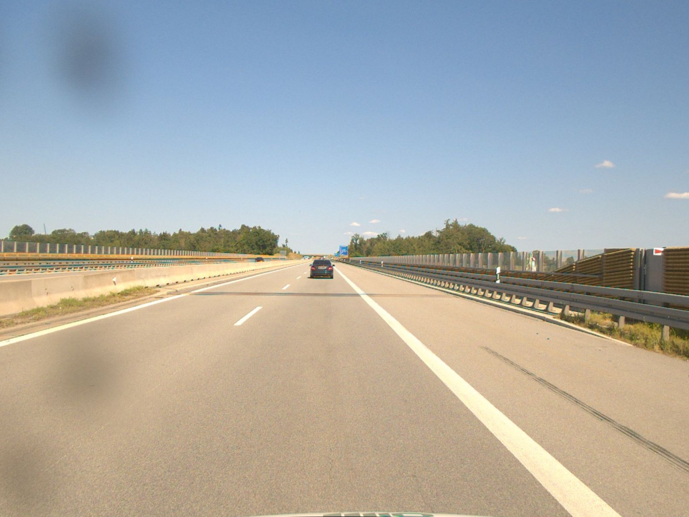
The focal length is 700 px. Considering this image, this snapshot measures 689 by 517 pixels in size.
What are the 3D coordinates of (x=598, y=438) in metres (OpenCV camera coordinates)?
(2.21, 1.49, 6.07)

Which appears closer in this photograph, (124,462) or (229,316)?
(124,462)

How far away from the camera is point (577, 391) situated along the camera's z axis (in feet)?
27.1

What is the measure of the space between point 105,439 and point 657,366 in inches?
312

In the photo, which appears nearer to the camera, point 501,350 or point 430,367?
point 430,367

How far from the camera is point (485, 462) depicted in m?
5.38

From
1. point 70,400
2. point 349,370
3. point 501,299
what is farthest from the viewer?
point 501,299

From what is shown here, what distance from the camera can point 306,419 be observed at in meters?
6.64

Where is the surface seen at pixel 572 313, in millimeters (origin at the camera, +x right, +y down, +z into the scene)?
(5876, 1359, 17988)

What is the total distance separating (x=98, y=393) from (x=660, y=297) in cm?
1056

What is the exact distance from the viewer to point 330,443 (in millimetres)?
5799

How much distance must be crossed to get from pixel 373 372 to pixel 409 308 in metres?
11.9

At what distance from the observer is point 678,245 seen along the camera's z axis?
50.3 feet

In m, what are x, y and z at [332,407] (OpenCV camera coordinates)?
(-0.12, 1.48, 7.23)

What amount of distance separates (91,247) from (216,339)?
2271 inches

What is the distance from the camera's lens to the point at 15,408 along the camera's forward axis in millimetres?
7015

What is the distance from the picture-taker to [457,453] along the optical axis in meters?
5.57

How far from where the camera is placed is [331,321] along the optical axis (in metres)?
17.0

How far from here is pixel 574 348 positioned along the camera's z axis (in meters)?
12.2

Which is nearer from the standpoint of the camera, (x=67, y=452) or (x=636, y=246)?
(x=67, y=452)

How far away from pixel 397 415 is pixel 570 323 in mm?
10530

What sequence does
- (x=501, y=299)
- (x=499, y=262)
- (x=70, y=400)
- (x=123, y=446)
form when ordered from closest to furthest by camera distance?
(x=123, y=446) < (x=70, y=400) < (x=501, y=299) < (x=499, y=262)

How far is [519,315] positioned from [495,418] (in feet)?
42.3
